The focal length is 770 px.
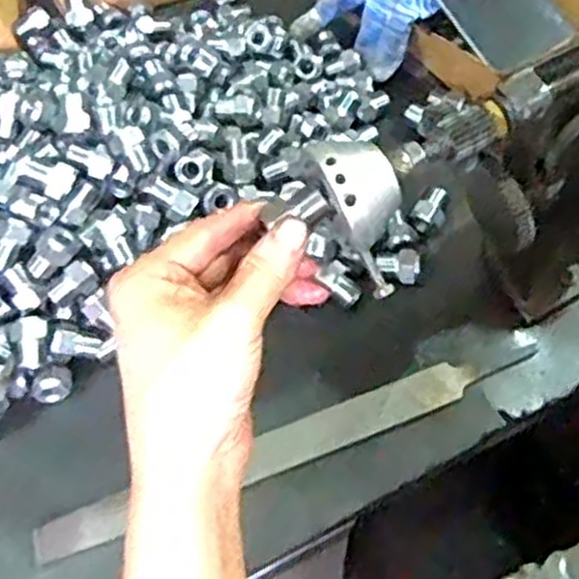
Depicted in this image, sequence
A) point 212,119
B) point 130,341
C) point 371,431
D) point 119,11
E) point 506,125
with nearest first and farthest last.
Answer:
1. point 130,341
2. point 506,125
3. point 371,431
4. point 212,119
5. point 119,11

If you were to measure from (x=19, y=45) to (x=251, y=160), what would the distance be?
0.277 m

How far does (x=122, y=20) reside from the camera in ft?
2.108

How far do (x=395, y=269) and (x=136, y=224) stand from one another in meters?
0.164

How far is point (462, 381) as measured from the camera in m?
0.467

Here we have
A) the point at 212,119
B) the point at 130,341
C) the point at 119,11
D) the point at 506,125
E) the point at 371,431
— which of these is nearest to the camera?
the point at 130,341

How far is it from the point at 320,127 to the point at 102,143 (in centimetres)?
14.5

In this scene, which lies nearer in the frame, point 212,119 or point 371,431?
point 371,431

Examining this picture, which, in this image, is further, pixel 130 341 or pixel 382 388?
pixel 382 388

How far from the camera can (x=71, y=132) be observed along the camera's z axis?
49.0 cm

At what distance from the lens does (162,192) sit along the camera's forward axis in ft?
1.585

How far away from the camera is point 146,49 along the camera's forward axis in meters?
0.551

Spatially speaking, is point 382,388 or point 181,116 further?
point 181,116

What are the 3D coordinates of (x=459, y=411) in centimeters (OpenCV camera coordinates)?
(10.1, 7.0, 46.5)

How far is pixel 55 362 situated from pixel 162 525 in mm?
214

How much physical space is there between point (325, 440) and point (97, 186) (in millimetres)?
210

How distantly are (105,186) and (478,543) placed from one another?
36.4cm

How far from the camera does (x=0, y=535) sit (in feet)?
1.571

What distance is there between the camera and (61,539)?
0.460 metres

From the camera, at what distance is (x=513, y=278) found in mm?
495

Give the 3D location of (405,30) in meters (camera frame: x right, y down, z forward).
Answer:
(0.088, -0.197, 0.561)

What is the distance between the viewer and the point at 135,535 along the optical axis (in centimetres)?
30.2

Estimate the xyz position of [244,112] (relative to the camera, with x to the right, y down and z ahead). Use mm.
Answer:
(-31, -122, 522)
